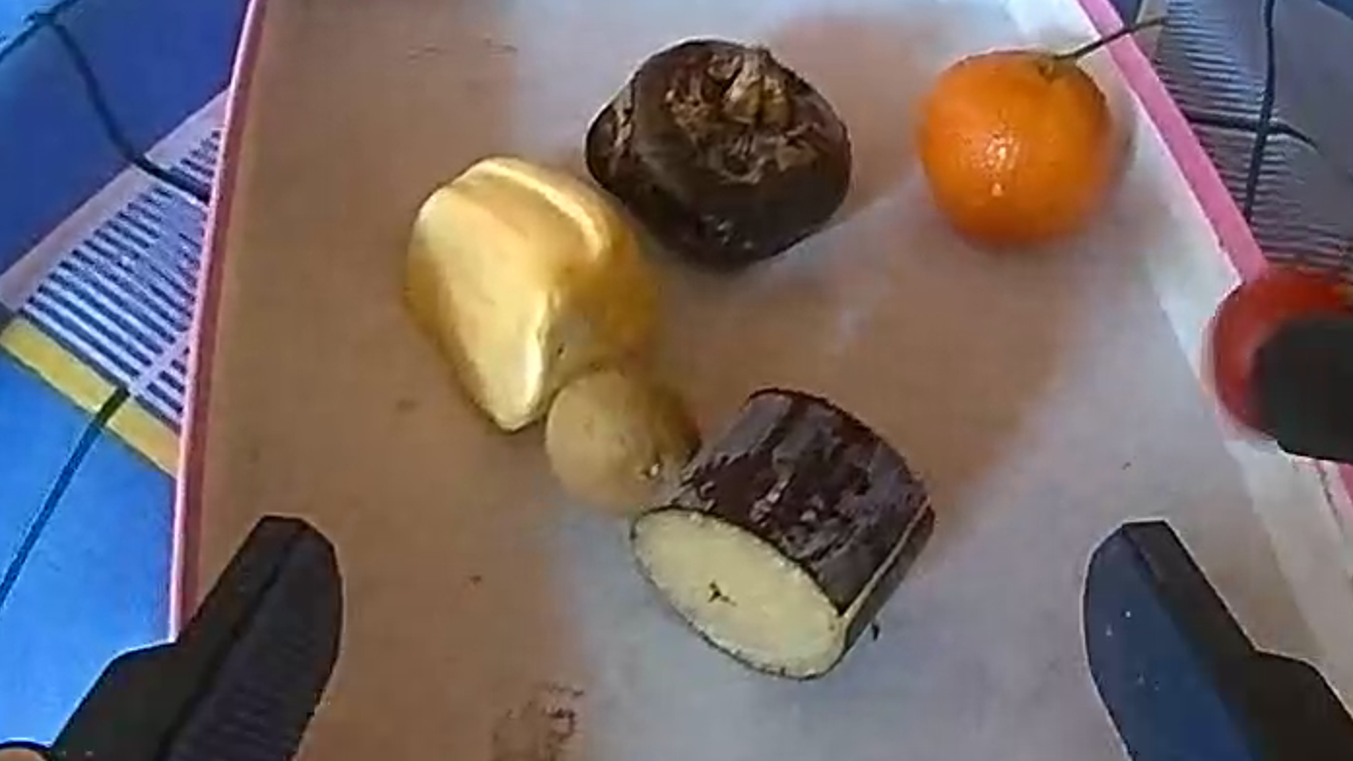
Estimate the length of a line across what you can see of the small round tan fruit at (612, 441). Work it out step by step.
Real size ≈ 2.1 cm
Opposite edges: (573, 494), (656, 382)
Size in pixels = √((656 - 573)² + (494 - 382)²) = 139 px
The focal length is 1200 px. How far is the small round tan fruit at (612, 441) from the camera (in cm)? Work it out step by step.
Depth = focal length · real size / size in pixels = 1200 · 2.1 / 139 = 18.1 cm
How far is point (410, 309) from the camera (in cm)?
20.4
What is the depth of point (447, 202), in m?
0.20
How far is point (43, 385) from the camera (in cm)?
18.3
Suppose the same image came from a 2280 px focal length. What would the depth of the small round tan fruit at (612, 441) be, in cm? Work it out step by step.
Depth = focal length · real size / size in pixels = 2280 · 2.1 / 139 = 34.4 cm
